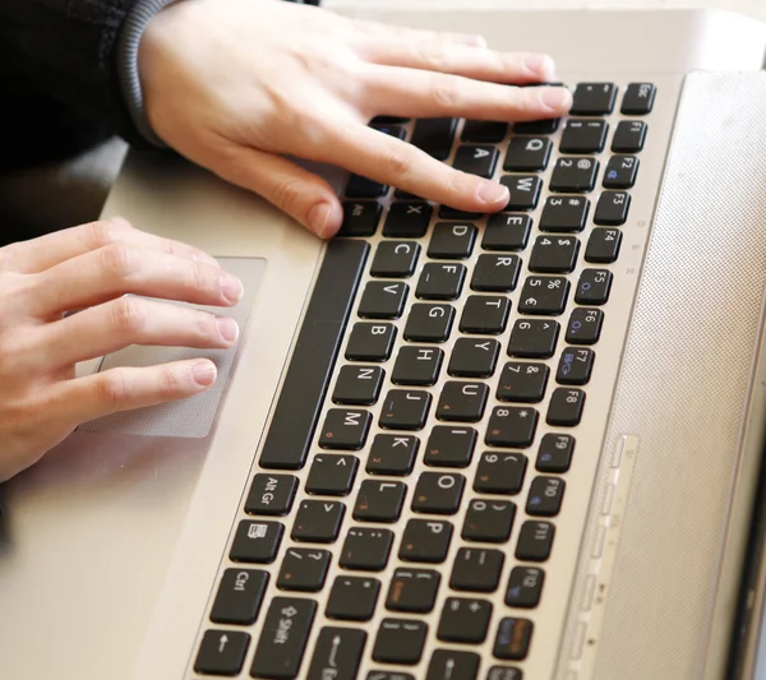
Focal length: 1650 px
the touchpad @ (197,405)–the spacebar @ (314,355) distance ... 51 mm
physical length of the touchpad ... 87 mm
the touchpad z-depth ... 660 mm
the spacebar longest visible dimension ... 95 mm
